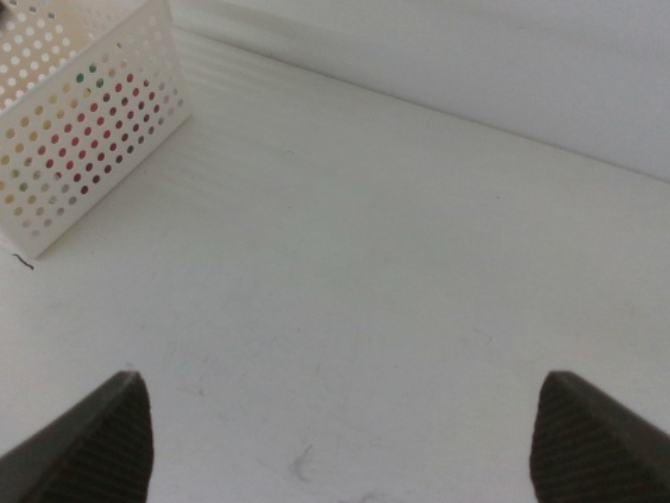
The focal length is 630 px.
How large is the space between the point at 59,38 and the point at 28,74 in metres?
0.05

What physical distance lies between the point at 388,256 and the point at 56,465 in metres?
0.46

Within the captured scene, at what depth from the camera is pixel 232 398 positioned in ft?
1.51

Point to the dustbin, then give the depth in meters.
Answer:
[57, 154], 0.525 meters

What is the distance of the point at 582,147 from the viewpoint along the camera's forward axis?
1.929ft

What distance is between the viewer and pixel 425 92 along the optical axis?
642mm

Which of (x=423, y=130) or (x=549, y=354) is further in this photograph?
(x=423, y=130)

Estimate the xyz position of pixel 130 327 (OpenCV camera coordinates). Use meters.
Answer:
(-0.167, 0.062, 0.508)

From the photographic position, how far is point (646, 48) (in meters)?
0.49

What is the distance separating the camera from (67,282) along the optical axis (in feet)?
1.78

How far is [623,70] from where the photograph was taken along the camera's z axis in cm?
51.2

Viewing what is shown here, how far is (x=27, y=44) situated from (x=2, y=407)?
1.252 ft

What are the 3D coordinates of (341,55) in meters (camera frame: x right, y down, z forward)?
(0.006, -0.207, 0.670)

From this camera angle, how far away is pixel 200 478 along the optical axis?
42.5cm

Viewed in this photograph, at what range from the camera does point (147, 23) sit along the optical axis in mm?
554

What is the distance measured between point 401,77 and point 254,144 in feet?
0.54

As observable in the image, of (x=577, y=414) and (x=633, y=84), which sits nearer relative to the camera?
(x=577, y=414)

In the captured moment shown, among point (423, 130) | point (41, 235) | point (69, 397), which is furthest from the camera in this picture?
point (423, 130)
